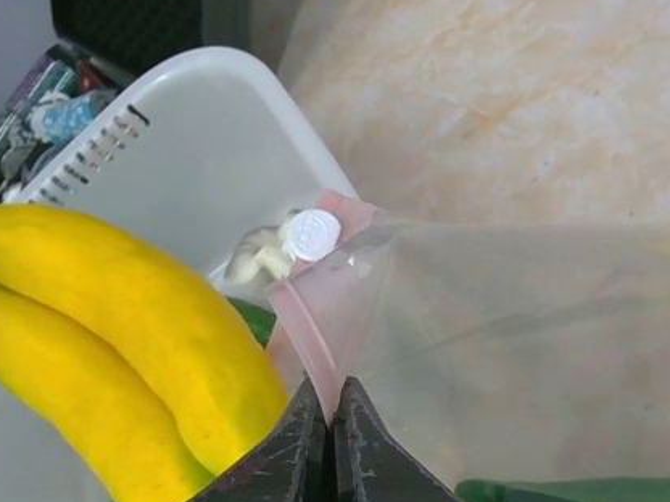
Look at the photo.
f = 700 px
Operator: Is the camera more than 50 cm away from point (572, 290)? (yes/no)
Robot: No
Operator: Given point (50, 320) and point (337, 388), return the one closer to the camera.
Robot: Point (337, 388)
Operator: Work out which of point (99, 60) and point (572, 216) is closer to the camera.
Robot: Point (572, 216)
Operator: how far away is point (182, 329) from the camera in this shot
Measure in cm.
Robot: 20.3 cm
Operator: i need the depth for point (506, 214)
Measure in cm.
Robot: 43.4 cm
